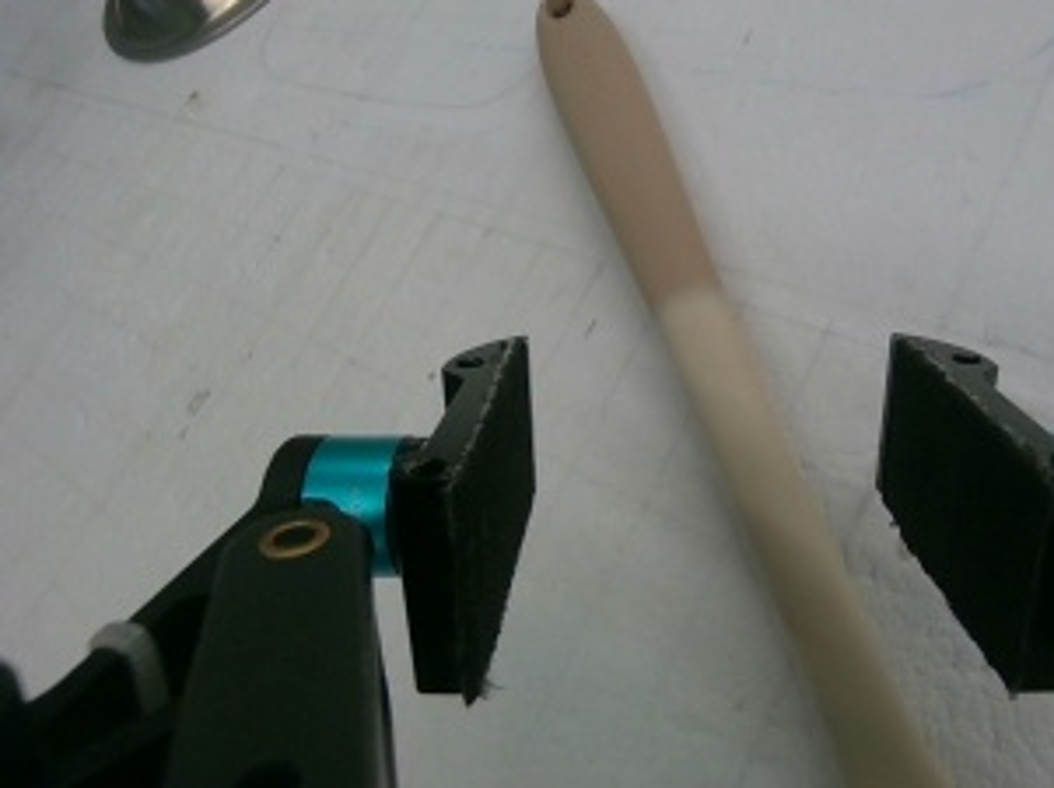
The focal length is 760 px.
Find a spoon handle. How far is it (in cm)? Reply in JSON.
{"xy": [712, 344], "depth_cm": 16.0}
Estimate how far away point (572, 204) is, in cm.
19.9
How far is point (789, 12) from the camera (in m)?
0.197
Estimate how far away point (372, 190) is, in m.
0.232
